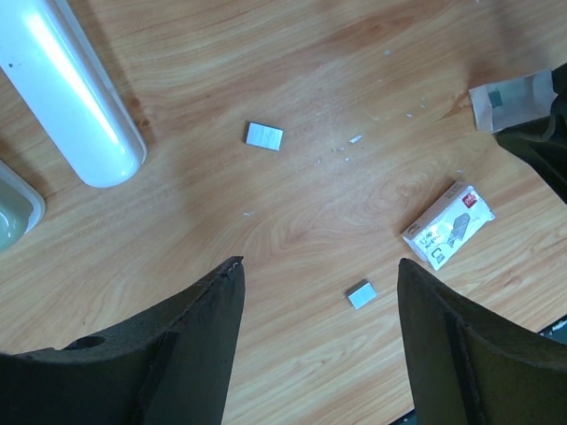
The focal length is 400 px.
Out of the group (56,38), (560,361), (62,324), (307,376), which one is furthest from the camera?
(307,376)

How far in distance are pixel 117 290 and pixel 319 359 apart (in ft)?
0.450

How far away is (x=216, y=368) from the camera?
4.30 inches

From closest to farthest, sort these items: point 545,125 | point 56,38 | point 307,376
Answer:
point 56,38, point 545,125, point 307,376

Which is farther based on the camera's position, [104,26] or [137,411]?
[104,26]

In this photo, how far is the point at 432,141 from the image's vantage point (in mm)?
256

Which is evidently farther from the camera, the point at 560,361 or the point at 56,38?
the point at 56,38

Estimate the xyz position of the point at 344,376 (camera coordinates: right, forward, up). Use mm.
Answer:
(44, 282, -117)

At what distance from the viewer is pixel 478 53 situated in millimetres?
249

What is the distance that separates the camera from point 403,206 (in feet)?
0.860

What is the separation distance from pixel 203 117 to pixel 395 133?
117 mm

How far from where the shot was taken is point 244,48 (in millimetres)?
223

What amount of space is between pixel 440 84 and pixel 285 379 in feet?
0.722

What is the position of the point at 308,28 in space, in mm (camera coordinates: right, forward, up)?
(15, 226, 103)

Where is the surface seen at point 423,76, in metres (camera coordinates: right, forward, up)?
(0.088, 0.245, 0.085)

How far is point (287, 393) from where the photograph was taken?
0.906ft

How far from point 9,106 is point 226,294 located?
6.49 inches

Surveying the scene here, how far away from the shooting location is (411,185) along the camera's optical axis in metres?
0.260

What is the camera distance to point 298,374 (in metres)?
0.275

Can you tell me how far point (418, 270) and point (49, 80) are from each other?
15.9 cm

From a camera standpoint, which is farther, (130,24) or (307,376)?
(307,376)

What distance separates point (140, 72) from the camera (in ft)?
0.710

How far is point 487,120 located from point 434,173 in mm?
48
